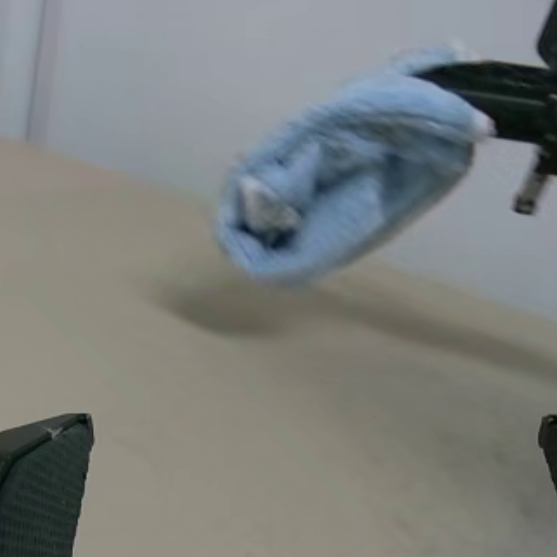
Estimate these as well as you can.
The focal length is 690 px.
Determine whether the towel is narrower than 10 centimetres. yes
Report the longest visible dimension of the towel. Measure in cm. 14.1 centimetres
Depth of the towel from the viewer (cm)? 33.5 centimetres
